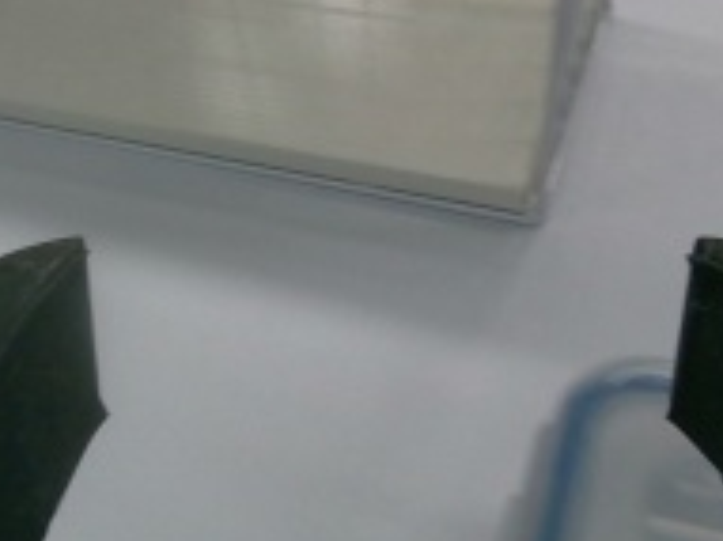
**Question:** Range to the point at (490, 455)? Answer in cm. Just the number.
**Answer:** 20.1

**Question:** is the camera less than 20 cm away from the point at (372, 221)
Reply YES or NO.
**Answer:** NO

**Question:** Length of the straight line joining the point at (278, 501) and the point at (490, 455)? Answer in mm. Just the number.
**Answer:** 52

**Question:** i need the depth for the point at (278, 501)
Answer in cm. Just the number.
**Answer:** 19.7

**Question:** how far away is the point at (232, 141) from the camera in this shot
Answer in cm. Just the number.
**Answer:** 28.9

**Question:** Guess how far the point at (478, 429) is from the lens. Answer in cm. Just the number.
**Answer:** 20.8

